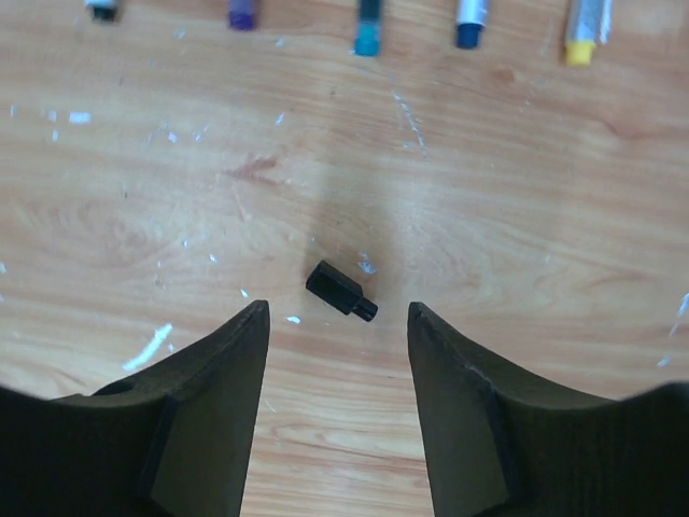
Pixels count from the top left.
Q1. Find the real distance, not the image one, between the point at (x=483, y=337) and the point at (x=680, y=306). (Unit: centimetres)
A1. 9.9

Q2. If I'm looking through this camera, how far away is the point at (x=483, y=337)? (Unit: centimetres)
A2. 20.5

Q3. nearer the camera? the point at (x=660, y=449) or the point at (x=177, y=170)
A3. point at (x=660, y=449)

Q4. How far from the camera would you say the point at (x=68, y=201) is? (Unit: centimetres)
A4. 18.0

